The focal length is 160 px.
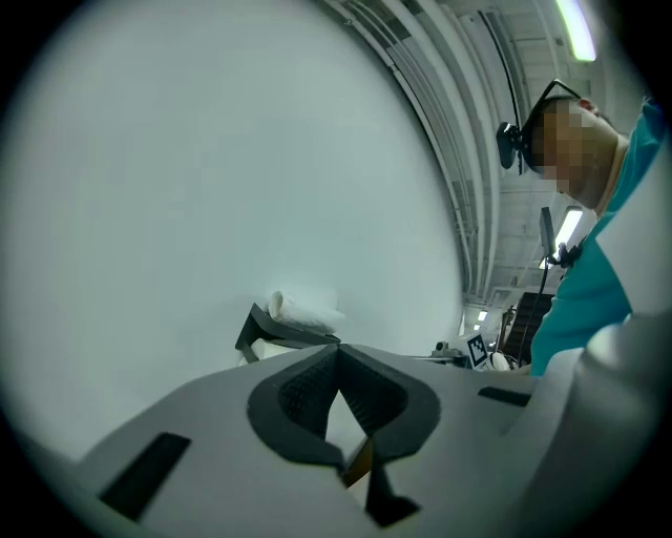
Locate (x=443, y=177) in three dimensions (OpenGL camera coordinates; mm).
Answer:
(1096, 928, -1312)

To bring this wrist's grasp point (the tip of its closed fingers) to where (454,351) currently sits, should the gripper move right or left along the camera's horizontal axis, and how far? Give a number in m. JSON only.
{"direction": "right", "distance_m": 0.219}

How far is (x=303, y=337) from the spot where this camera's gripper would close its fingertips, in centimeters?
16.7

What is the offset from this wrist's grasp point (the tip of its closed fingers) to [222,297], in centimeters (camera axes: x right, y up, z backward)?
(-20.5, 0.1, -12.7)

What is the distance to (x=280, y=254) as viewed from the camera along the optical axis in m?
0.310

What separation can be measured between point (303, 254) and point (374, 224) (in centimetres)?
29.1

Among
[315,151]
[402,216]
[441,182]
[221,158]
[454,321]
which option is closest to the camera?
[221,158]

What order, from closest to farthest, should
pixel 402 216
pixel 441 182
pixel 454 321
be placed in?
pixel 402 216, pixel 441 182, pixel 454 321

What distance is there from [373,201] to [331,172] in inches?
7.51

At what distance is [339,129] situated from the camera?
0.391 m

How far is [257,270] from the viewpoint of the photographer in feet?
0.917

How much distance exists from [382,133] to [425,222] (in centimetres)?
57.8

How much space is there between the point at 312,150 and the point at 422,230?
772mm

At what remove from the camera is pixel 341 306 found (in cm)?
43.4

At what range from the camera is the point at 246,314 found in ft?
0.876

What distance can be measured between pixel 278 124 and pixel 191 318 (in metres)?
0.422

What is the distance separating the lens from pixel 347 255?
43.7 centimetres

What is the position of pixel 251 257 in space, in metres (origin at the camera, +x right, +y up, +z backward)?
(-0.155, 0.018, -0.271)

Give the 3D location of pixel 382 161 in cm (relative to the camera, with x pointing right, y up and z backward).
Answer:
(18.5, 42.5, -55.0)

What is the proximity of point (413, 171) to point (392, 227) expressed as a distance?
1.539ft

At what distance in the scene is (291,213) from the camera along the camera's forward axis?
1.047 ft

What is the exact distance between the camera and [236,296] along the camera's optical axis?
0.835 ft

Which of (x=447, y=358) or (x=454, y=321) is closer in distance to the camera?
(x=447, y=358)

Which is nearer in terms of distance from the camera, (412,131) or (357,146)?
(357,146)

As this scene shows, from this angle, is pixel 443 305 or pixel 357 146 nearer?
pixel 357 146

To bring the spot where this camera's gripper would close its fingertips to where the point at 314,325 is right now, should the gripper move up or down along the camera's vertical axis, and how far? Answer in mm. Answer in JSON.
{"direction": "down", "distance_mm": 51}

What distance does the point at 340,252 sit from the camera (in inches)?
16.57
